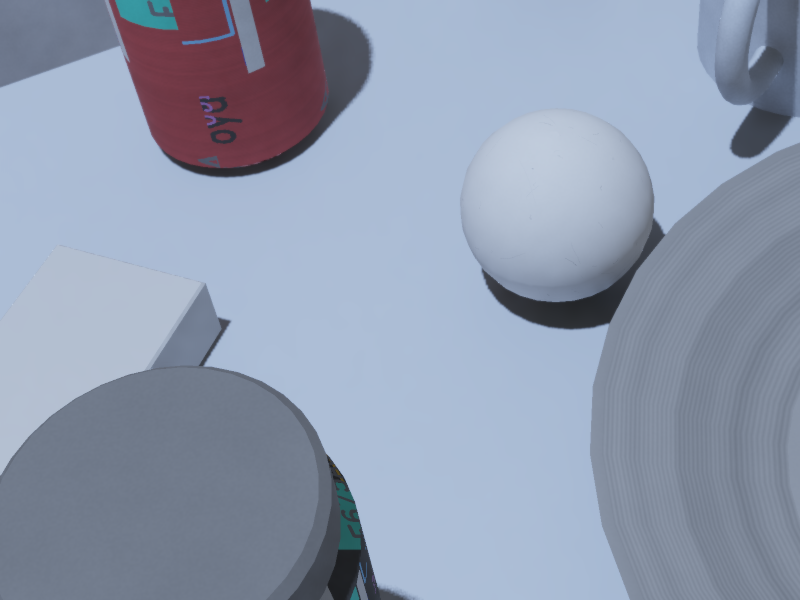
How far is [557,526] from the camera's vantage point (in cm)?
35.7

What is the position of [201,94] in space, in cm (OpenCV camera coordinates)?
(-6.4, -6.6, 42.8)

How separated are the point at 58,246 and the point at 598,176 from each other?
168 mm

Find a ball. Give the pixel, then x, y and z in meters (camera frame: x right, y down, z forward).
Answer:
(557,205), at (0.043, -0.026, 0.365)

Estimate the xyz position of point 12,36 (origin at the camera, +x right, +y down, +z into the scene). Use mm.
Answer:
(-241, -164, 829)

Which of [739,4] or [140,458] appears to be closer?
[140,458]

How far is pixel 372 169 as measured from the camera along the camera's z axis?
45.3 cm

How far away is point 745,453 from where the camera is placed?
0.356 m

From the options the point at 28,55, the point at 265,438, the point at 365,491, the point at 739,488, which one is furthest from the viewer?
the point at 28,55

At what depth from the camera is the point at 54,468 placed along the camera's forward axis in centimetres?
24.6

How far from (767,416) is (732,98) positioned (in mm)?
104

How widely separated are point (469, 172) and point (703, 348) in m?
0.083

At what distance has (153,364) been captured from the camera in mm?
380

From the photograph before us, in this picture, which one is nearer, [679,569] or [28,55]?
[679,569]

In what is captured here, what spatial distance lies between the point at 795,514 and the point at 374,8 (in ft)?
0.850

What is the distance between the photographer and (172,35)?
0.411 metres

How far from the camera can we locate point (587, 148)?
0.369 m

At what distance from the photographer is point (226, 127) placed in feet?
1.441
